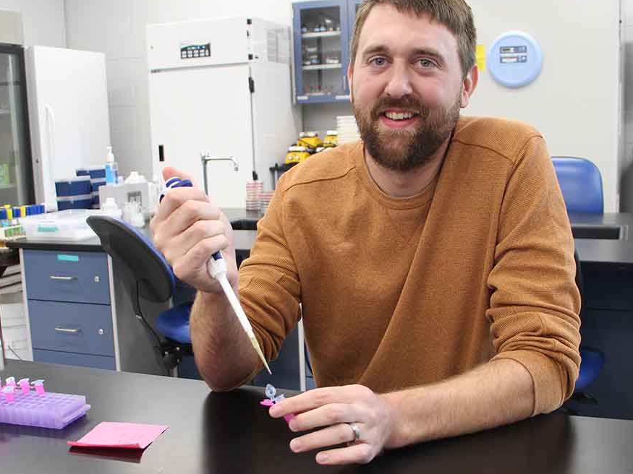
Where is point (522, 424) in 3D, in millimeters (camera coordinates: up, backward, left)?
(-266, -1040, -293)

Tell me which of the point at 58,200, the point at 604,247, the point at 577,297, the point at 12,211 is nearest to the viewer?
the point at 577,297

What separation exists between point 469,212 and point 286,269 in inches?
13.8

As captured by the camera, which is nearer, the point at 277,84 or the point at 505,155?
the point at 505,155

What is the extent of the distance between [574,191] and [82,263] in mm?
2129

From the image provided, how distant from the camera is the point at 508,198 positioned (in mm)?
1313

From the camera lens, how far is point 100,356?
3057 millimetres

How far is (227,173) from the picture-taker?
16.8 feet

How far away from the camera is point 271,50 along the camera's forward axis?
515 centimetres

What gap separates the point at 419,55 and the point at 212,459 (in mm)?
810

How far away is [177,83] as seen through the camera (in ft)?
16.8

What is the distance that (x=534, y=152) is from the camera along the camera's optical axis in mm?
1352

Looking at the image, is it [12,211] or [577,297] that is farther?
[12,211]

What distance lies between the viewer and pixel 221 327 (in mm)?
1161

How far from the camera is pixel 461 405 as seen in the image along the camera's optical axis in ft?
3.27

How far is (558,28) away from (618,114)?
62 cm

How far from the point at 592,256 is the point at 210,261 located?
1.63 meters

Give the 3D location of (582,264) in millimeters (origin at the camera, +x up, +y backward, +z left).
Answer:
(-83, -2245, -810)

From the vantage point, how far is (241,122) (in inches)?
196

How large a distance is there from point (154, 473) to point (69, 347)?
2.35 meters

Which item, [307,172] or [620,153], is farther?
[620,153]

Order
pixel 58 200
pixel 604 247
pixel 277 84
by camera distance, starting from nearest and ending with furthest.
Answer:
pixel 604 247
pixel 58 200
pixel 277 84

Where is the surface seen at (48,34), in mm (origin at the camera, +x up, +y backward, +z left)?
(1675, -6204, 2212)
